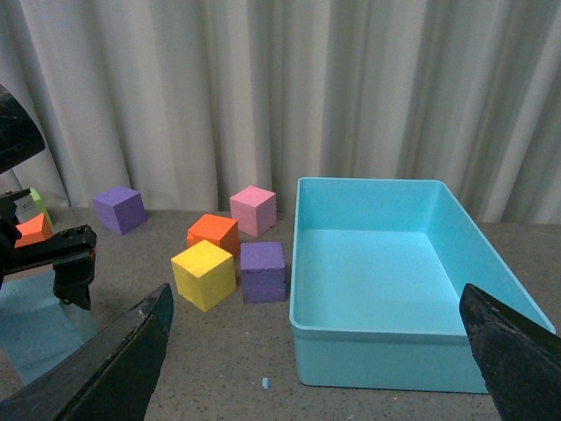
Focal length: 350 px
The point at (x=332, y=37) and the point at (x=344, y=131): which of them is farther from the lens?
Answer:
The point at (x=344, y=131)
